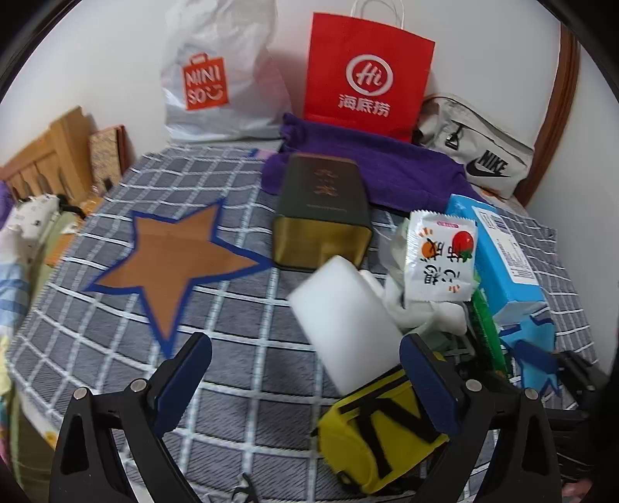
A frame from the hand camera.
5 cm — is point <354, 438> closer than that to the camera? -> no
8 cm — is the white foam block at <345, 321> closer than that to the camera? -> no
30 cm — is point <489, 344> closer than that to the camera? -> yes
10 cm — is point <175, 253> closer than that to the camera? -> no
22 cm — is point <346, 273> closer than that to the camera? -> yes
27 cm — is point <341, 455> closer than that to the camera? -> yes
